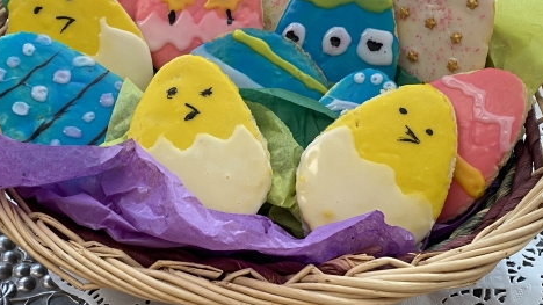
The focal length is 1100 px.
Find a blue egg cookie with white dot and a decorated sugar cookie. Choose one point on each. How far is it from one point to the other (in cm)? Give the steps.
Blue egg cookie with white dot: at (48, 91), depth ≈ 54.2 cm
Decorated sugar cookie: at (382, 161), depth ≈ 51.4 cm
Offset across the image ≈ 16.6 cm
Depth offset = 54.2 - 51.4 = 2.8 cm
Straight-line distance = √(offset across the image² + depth offset²) = √(16.6² + 2.8²) = 16.8 cm
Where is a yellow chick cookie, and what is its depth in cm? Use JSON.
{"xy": [204, 135], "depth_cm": 51.6}
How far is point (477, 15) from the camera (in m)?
0.566
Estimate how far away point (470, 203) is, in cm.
53.8
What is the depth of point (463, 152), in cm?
53.3
